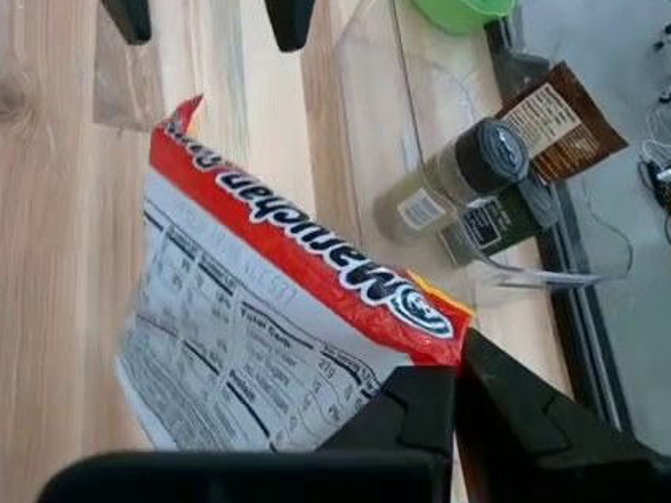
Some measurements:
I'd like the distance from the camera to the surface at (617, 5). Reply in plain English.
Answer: It's 329 cm away.
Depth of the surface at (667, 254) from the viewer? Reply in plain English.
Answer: Depth: 244 cm.
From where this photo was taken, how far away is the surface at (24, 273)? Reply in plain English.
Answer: The camera is 26 cm from the surface at (24, 273).
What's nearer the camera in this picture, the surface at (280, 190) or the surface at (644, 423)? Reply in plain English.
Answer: The surface at (280, 190) is closer.
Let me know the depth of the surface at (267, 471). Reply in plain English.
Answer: Its depth is about 4 cm.
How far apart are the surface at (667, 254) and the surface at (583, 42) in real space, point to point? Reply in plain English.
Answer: About 130 cm apart.
